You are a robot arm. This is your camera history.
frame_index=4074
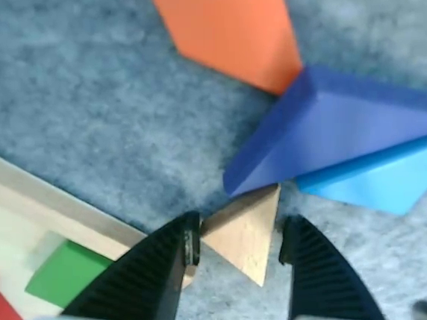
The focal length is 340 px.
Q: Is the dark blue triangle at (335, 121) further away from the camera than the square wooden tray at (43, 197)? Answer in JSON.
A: {"value": false}
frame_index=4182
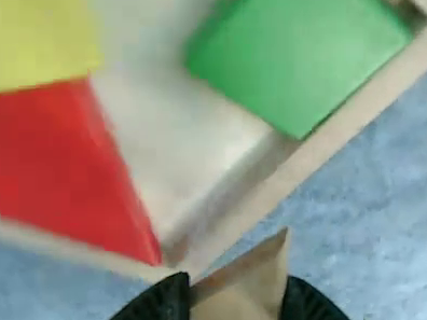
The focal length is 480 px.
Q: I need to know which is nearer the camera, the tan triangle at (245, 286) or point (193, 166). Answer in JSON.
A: {"value": "tan triangle at (245, 286)"}
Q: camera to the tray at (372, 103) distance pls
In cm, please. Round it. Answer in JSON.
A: {"value_cm": 11}
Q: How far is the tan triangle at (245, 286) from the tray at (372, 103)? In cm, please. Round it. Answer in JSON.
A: {"value_cm": 5}
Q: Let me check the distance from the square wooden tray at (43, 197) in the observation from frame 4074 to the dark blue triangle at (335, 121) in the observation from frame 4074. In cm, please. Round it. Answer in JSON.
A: {"value_cm": 9}
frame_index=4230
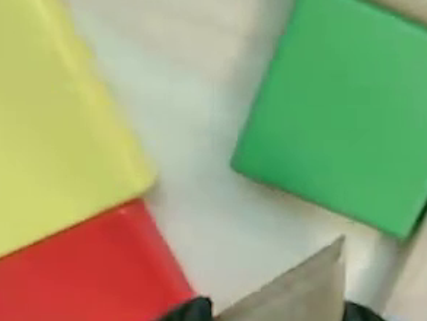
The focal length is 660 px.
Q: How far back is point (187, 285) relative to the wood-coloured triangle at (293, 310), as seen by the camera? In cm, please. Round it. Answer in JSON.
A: {"value_cm": 2}
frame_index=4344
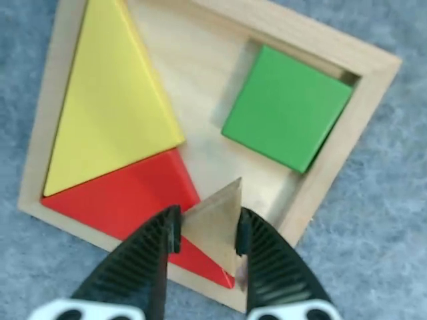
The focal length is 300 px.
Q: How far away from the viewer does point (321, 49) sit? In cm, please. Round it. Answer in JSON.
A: {"value_cm": 10}
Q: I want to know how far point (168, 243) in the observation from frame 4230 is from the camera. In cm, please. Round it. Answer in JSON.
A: {"value_cm": 13}
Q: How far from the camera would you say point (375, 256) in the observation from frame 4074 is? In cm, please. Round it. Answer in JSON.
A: {"value_cm": 13}
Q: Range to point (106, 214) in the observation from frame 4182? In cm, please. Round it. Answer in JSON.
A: {"value_cm": 13}
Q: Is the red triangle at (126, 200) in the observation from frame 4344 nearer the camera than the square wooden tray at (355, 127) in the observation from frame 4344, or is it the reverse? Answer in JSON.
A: {"value": "square wooden tray"}
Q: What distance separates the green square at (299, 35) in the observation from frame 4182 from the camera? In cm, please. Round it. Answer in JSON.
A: {"value_cm": 10}
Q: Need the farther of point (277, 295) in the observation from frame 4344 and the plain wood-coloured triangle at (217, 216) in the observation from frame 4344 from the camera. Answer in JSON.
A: {"value": "plain wood-coloured triangle at (217, 216) in the observation from frame 4344"}
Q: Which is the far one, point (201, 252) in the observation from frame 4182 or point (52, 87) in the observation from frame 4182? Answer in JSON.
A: {"value": "point (201, 252) in the observation from frame 4182"}
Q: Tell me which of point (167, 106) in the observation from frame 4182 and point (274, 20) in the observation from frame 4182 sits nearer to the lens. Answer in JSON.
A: {"value": "point (274, 20) in the observation from frame 4182"}
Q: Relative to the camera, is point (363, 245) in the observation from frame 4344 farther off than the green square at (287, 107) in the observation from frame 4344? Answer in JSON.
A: {"value": true}
